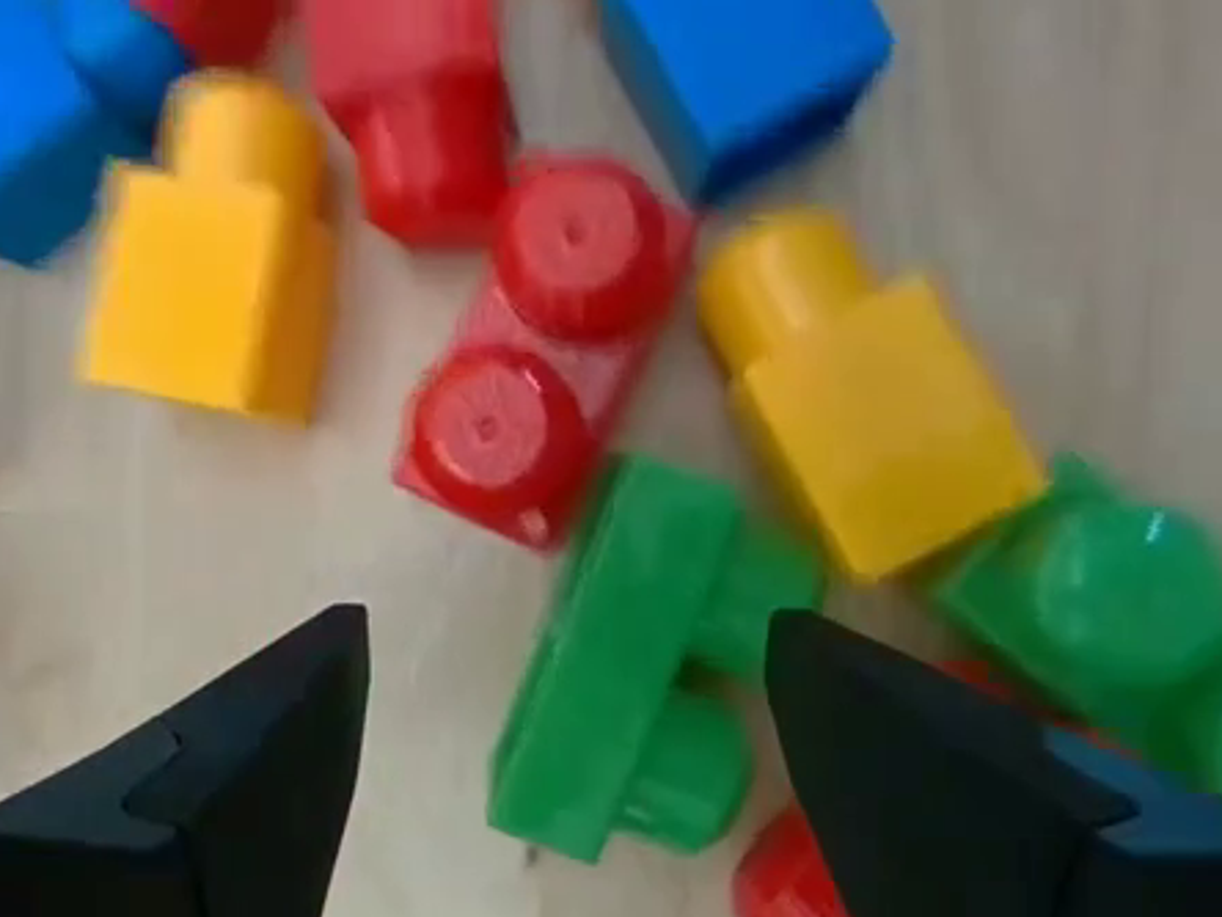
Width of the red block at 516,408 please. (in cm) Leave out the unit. 2.9
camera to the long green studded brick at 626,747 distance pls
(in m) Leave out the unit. 0.135
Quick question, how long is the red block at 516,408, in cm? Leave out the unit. 5.7
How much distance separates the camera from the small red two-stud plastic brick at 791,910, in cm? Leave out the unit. 13.9
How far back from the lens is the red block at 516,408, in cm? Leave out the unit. 13.2
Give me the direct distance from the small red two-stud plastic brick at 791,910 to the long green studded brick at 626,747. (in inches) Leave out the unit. 1.5
